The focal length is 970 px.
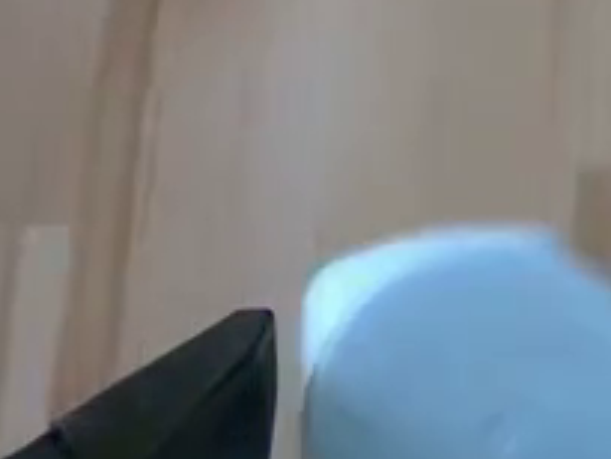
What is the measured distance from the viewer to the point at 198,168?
7.51 inches

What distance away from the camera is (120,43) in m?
0.195

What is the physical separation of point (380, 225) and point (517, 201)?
0.090 feet

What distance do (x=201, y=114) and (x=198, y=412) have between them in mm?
118

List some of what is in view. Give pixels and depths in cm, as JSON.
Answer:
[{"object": "white bottle", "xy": [490, 430], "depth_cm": 9.4}]

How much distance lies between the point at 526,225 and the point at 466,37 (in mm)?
40

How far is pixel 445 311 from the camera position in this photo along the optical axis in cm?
9.6

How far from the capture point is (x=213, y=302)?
187 mm

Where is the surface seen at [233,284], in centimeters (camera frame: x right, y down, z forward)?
(-1.3, 1.0, 18.7)

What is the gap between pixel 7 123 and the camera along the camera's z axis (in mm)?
193

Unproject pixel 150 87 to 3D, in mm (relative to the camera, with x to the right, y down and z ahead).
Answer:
(-30, -28, 194)

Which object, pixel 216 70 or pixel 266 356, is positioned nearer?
pixel 266 356

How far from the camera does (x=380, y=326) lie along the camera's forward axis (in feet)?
0.316

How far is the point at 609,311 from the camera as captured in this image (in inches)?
3.76

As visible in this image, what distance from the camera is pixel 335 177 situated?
0.189 meters

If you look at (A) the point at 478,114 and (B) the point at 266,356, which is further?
(A) the point at 478,114

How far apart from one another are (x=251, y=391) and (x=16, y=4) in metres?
0.131

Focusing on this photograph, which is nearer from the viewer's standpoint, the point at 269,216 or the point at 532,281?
the point at 532,281
